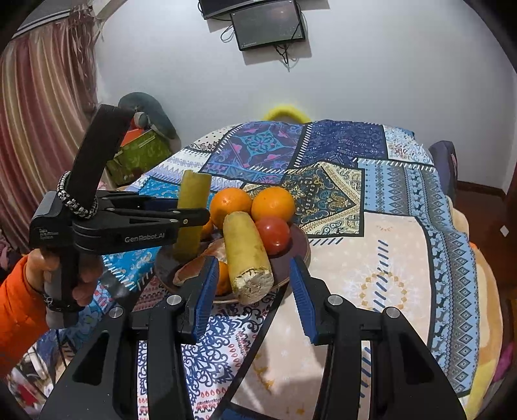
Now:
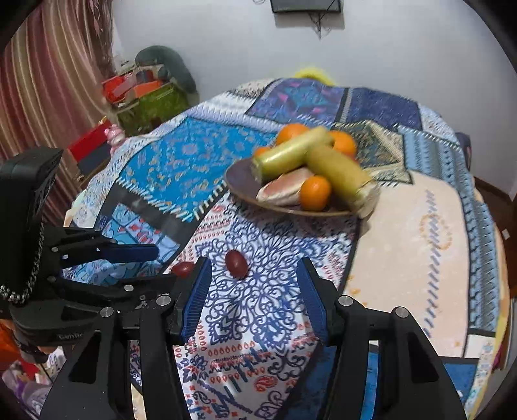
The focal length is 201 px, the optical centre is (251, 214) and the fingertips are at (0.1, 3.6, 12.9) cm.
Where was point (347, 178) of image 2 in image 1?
[234, 265]
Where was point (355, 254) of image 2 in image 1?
[266, 333]
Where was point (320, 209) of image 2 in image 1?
[218, 294]
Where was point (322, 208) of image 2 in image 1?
[220, 293]
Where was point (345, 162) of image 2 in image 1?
[245, 241]
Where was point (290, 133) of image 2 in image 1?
[222, 199]
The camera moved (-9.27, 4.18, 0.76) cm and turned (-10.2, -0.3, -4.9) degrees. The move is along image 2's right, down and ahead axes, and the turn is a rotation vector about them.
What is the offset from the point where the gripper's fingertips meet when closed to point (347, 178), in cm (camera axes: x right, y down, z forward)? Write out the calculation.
Same point in image 1: (234, 265)
Lens distortion: too large to triangulate
Depth by eye ≈ 15.5 cm
Right of the camera ≈ 8.1 cm
Down from the camera ≈ -3.0 cm
Offset = (right, down, depth) - fingertips = (8.1, -3.0, 15.5) - (0.1, 3.6, 12.9) = (8.0, -6.6, 2.6) cm
Would the fingertips close on that exact spot? no
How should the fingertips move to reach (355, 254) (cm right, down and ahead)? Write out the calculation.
Same point in image 1: (266, 333)
Lens distortion: too large to triangulate
Depth by eye ≈ 17.1 cm
Right of the camera ≈ 9.9 cm
Down from the camera ≈ 3.8 cm
Offset = (right, down, depth) - fingertips = (9.9, 3.8, 17.1) - (0.1, 3.6, 12.9) = (9.8, 0.2, 4.2) cm
Would the fingertips close on that exact spot? no
